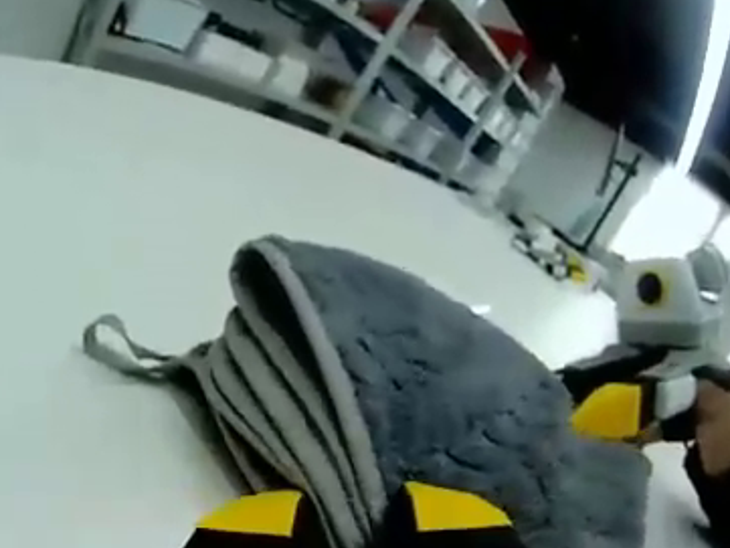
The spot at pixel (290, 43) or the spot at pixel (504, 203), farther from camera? spot at pixel (504, 203)
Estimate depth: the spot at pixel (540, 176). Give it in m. 5.68
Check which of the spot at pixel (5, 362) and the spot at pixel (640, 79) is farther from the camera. spot at pixel (640, 79)
